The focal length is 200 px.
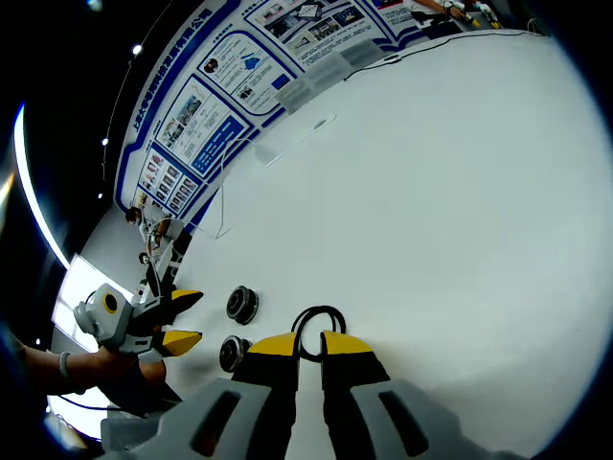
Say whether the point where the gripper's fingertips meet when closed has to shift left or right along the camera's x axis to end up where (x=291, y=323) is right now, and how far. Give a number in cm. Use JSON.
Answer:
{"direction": "left", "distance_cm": 2.1}

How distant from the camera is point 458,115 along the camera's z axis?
162mm

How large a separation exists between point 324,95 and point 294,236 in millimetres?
815

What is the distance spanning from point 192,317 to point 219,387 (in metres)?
0.365

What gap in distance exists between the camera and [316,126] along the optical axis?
469mm

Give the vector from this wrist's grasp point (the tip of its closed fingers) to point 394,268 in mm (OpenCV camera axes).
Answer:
(56, -39, 9)

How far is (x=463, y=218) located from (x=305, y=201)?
202mm

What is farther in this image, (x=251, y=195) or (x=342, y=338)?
(x=251, y=195)

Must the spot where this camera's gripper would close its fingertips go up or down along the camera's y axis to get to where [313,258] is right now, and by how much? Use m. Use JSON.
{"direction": "up", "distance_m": 0.041}

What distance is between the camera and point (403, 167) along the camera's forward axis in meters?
0.184

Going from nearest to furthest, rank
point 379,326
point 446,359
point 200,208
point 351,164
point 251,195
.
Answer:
point 446,359 < point 379,326 < point 351,164 < point 251,195 < point 200,208

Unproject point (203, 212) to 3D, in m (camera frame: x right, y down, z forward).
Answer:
(-1.815, -0.426, 3.093)

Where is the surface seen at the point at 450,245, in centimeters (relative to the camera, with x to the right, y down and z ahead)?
(9.5, 0.6, 11.3)

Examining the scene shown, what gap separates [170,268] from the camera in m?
1.805

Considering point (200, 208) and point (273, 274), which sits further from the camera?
point (200, 208)

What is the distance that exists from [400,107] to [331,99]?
17.16 inches

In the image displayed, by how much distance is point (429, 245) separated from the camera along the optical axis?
12.4 centimetres

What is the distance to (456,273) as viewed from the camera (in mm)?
101

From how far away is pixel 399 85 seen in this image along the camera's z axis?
12.38 inches

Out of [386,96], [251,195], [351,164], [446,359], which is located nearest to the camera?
[446,359]

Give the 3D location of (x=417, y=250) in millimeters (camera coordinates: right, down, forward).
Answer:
(76, 9, 129)

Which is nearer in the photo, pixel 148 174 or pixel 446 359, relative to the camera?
pixel 446 359

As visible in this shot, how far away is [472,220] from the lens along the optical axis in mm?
108

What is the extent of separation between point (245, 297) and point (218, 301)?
0.373 feet

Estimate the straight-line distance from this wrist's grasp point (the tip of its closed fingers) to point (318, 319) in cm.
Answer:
2.8

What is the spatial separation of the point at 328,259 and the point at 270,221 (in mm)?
156

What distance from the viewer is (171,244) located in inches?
73.55
